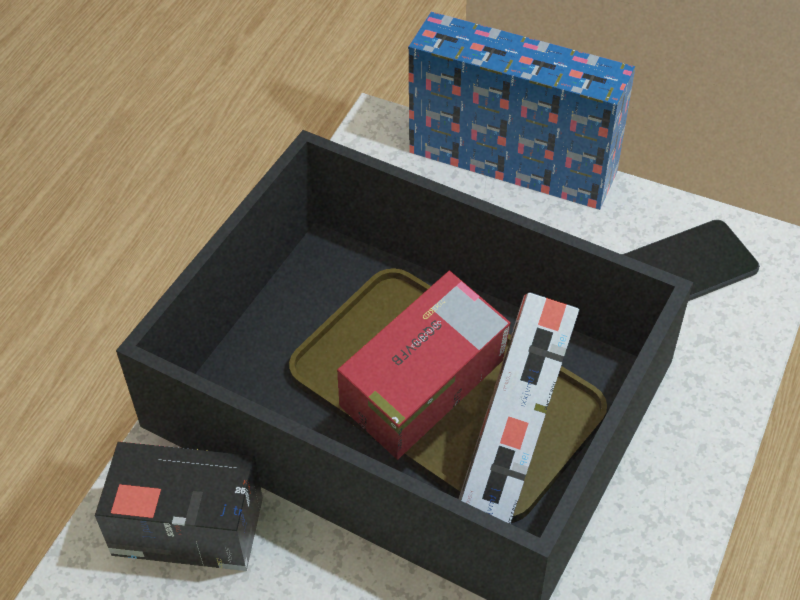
| range to the box at [180, 505] | 1.03 meters |
| range to the point at [462, 531] | 0.99 meters |
| range to the point at [55, 396] | 2.05 meters |
| range to the point at [86, 476] | 1.96 meters |
| range to the point at [342, 29] | 2.60 meters |
| range to the point at [143, 521] | 1.03 meters |
| range to the point at [69, 189] | 2.33 meters |
| range to the point at [361, 138] | 1.39 meters |
